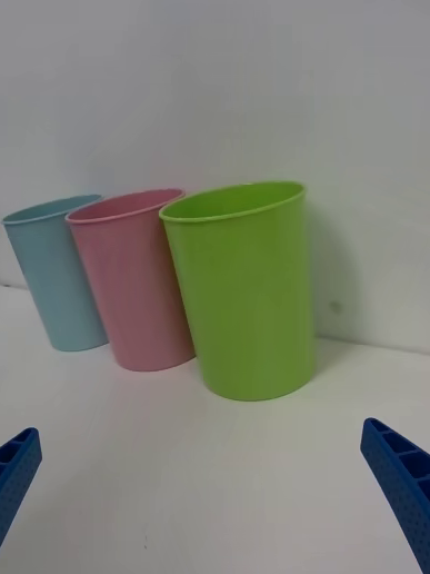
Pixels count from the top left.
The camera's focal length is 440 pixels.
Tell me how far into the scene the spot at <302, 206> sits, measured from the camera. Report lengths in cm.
45.9
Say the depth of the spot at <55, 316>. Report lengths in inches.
27.1
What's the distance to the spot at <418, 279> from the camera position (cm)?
51.3
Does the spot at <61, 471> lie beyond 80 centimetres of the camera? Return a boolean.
False
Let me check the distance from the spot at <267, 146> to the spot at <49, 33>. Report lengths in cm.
40.8
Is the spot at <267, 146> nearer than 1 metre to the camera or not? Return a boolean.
True
